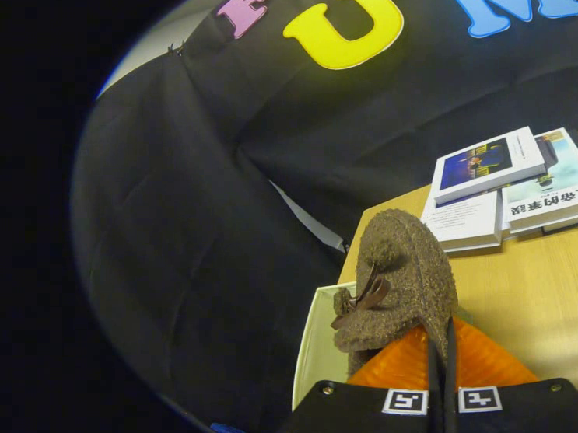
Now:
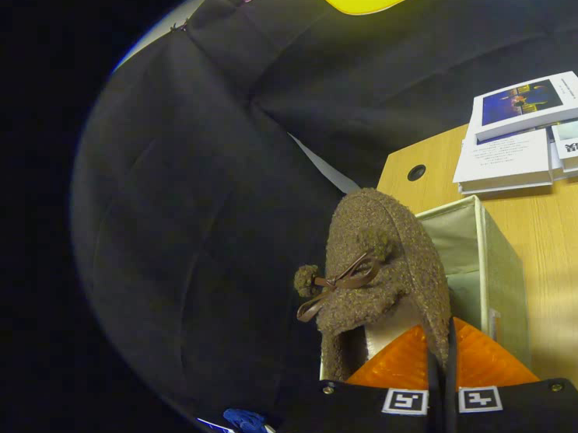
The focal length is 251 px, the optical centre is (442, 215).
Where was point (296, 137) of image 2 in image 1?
[279, 187]
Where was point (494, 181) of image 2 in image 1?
[449, 243]
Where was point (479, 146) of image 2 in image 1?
[437, 209]
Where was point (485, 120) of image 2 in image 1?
[444, 184]
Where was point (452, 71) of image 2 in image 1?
[419, 131]
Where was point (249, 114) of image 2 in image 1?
[236, 161]
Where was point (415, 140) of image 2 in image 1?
[387, 198]
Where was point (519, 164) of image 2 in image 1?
[470, 227]
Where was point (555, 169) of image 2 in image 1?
[504, 230]
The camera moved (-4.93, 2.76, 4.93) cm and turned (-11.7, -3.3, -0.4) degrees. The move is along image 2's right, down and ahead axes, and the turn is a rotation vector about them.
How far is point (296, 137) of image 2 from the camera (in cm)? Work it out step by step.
In image 1: (279, 187)
Lens distortion: too large to triangulate
Depth by eye ≈ 69.7 cm
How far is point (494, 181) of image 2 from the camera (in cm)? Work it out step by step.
In image 1: (449, 243)
Lens distortion: too large to triangulate
Depth by eye ≈ 39.5 cm
